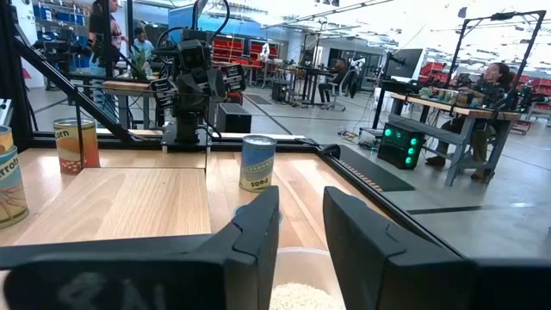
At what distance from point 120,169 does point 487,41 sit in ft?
16.290

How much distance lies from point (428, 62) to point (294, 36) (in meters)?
2.533

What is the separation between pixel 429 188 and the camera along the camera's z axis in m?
3.227

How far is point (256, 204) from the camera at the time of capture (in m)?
0.087

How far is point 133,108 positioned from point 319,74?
4.202 meters

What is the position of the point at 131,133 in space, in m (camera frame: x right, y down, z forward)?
(-0.374, -0.057, 0.728)

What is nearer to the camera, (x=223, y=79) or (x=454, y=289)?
(x=454, y=289)

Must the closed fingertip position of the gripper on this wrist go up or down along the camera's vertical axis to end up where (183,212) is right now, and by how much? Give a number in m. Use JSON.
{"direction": "down", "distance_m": 0.058}

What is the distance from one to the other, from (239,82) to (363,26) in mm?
5680

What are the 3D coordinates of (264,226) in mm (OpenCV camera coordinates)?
(-3, 18, 73)

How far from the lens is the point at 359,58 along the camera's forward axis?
5.609m

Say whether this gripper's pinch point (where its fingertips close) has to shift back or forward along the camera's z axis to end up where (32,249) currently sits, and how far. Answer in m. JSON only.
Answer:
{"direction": "forward", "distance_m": 0.164}

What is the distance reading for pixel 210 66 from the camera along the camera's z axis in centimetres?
58.2

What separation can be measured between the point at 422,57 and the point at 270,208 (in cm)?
493.7

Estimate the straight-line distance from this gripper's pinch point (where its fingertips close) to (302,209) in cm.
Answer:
40.9

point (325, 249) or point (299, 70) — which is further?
point (299, 70)

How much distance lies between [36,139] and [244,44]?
523.3cm

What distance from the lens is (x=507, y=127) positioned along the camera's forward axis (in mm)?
3446

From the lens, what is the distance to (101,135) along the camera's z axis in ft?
2.308

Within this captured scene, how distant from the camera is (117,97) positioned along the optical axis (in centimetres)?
191.2

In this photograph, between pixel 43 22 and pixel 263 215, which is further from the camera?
pixel 43 22

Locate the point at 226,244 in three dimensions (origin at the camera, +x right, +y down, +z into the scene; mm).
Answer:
(-11, 20, 63)

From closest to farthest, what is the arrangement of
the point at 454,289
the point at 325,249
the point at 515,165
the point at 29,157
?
the point at 454,289 < the point at 325,249 < the point at 29,157 < the point at 515,165

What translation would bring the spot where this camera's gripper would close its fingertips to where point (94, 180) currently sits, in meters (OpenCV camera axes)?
(-0.285, 0.020, 0.315)

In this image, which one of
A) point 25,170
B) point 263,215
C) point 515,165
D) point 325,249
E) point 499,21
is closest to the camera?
point 263,215

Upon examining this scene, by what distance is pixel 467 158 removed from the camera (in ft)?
11.660

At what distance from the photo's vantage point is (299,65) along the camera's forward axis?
5713 millimetres
